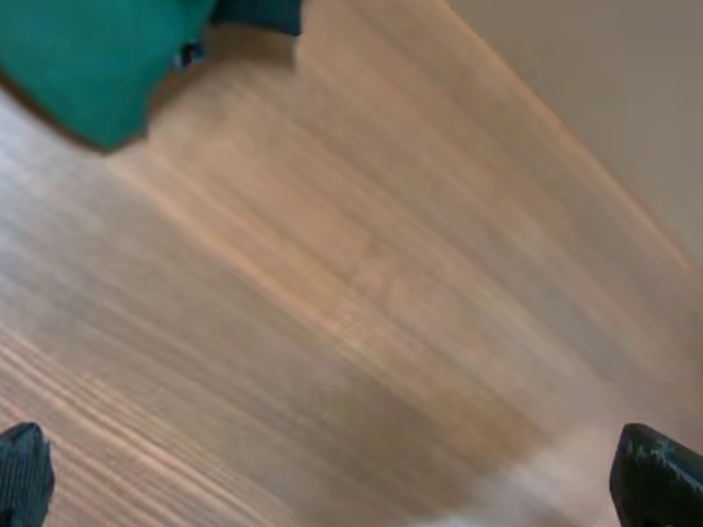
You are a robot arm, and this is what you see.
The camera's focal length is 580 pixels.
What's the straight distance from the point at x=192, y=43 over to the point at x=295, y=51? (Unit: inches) approx 4.1 inches
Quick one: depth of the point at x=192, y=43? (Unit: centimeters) It's 43.2 centimeters away.
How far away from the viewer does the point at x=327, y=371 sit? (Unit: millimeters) 473 millimeters, roughly.
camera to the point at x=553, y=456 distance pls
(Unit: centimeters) Its depth is about 58.3 centimeters.
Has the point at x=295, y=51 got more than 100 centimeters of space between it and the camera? No.
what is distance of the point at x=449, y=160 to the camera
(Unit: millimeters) About 575 millimeters.
